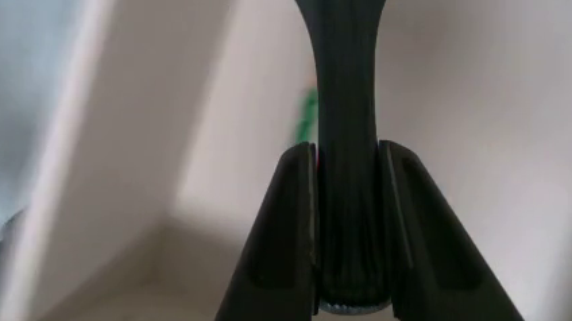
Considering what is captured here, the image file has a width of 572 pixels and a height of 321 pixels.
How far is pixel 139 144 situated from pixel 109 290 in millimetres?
114

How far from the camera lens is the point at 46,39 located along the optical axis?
933 millimetres

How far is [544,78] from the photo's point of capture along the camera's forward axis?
33.4cm

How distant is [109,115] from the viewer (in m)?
0.277

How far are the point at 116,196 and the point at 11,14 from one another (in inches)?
33.87

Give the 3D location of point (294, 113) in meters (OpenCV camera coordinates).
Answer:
(0.008, -0.040, 0.377)

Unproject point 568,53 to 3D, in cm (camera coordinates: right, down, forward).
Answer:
(22.1, -8.4, 32.6)

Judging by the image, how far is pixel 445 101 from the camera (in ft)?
1.162

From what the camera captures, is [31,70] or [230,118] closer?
[230,118]

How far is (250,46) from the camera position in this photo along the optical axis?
376mm

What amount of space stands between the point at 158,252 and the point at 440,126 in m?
0.262

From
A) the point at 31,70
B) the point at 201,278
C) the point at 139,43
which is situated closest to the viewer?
the point at 139,43

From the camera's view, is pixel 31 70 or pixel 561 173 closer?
pixel 561 173

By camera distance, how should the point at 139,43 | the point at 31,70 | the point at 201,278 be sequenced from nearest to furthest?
the point at 139,43 < the point at 201,278 < the point at 31,70

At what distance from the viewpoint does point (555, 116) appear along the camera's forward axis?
332 millimetres

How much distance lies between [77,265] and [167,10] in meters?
0.177

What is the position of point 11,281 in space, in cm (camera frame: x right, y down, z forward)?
(-15.5, 6.9, 25.7)

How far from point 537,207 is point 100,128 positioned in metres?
0.323

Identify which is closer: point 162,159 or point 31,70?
point 162,159

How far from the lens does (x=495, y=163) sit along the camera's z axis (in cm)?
34.3

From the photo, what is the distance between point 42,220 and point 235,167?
0.162 meters

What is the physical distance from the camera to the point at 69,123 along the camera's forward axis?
9.93 inches

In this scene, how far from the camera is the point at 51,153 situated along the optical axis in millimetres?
252
